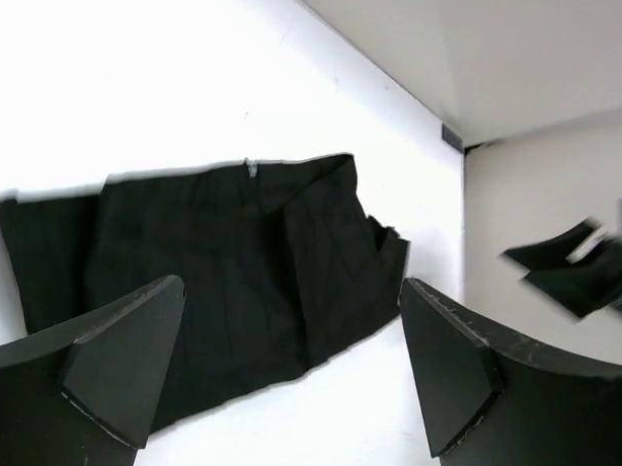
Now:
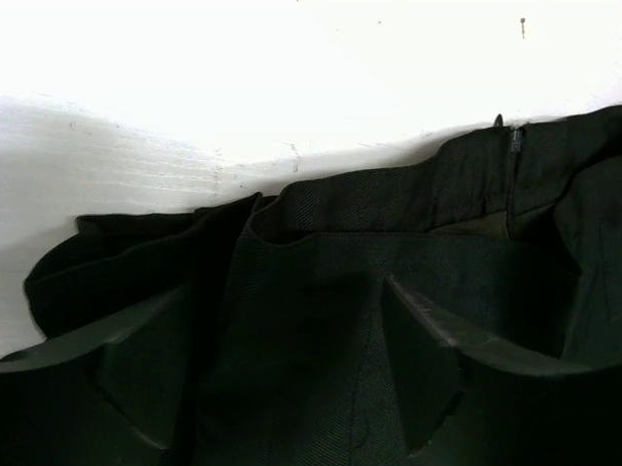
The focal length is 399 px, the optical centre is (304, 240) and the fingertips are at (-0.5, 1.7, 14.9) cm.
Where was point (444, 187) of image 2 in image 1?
[216, 191]
